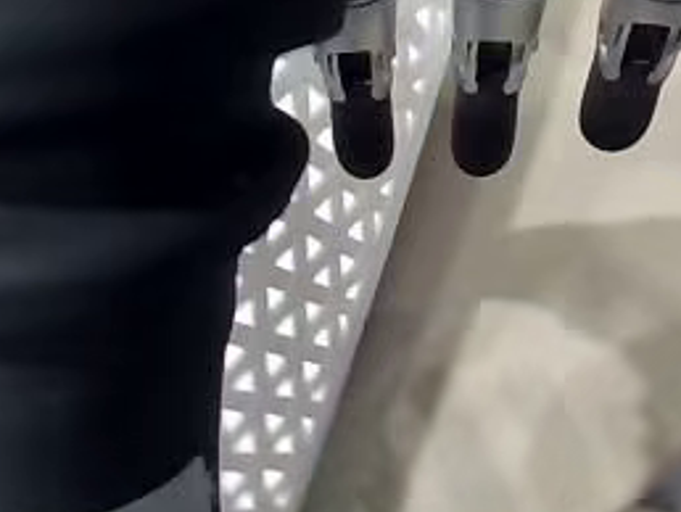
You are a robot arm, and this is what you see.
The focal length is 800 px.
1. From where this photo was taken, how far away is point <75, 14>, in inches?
I'd estimate 1.8 in.
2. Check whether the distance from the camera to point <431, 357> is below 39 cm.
yep
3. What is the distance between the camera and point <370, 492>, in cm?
Maybe 19.0 cm.
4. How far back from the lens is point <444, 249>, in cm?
I'd estimate 19.9 cm.
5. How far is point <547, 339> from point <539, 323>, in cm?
Roughly 0.4 cm.
